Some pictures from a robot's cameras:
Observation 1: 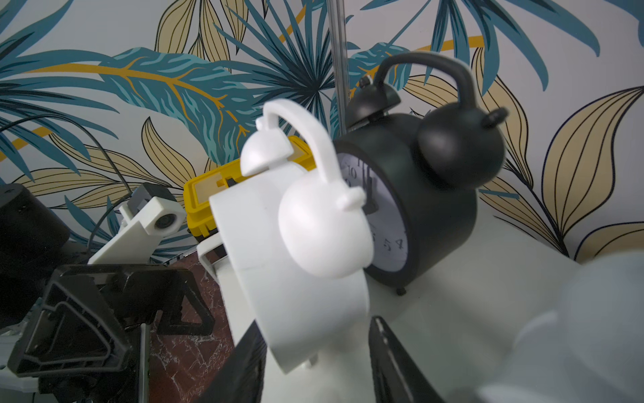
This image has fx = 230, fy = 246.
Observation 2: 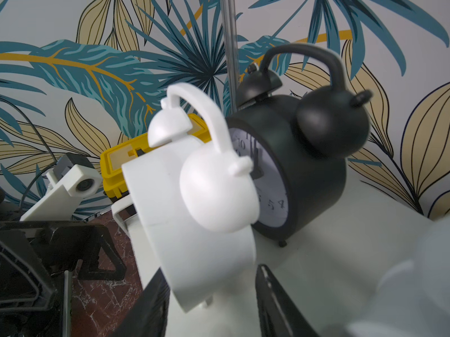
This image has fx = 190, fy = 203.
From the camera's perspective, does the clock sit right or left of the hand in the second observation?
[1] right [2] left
1
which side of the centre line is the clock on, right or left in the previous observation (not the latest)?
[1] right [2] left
1
